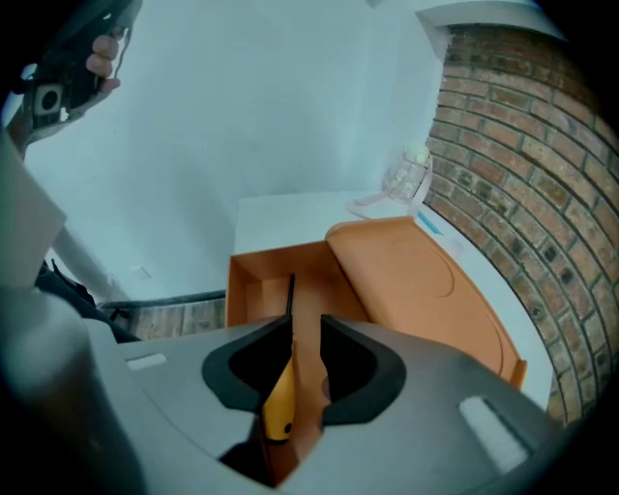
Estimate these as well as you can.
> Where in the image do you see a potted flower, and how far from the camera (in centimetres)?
The camera can't see the potted flower from here.
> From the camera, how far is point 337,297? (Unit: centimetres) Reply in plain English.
The distance from the camera to point 337,297 is 17.6 centimetres.
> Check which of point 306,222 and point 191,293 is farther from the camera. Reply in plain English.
When point 306,222 and point 191,293 are compared by camera distance, the farther is point 191,293.
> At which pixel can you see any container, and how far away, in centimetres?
416,280, 12.2 centimetres
